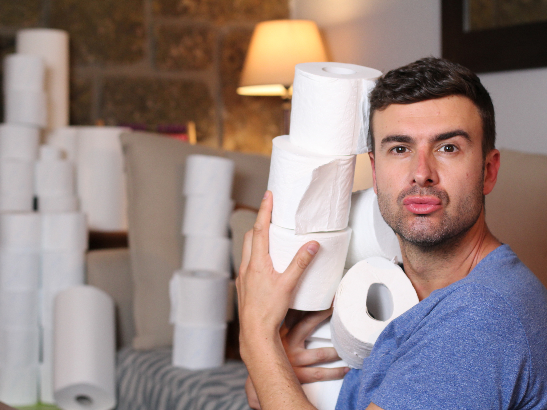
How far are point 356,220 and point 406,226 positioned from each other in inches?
6.9

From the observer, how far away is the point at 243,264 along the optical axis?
3.48 ft

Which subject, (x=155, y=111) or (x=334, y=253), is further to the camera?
(x=155, y=111)

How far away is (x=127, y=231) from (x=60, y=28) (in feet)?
3.33

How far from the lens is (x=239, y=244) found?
1677mm

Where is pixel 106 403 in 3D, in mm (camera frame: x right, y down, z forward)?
(-514, 611, 1764)

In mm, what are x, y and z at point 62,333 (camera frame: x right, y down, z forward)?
(-651, 395, 1765)

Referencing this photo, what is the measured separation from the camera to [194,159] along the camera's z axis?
1851 mm

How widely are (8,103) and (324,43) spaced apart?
1.52 m

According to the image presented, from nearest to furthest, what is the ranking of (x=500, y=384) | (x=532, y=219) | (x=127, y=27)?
(x=500, y=384) < (x=532, y=219) < (x=127, y=27)

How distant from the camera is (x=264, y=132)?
3121 millimetres

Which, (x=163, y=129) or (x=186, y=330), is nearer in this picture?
(x=186, y=330)

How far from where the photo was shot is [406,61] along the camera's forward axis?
243 cm

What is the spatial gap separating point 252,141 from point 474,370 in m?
2.48

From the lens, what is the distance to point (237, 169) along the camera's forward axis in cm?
207

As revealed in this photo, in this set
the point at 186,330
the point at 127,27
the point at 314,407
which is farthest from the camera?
the point at 127,27

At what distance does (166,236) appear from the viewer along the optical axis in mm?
1972

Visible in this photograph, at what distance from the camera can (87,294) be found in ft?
6.01

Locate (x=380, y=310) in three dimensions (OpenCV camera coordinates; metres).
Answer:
(0.19, 0.19, 1.04)

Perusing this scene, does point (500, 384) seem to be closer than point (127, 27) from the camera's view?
Yes

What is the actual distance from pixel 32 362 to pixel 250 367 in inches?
49.4

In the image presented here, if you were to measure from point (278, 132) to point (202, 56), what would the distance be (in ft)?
1.92

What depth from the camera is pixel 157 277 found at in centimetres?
192
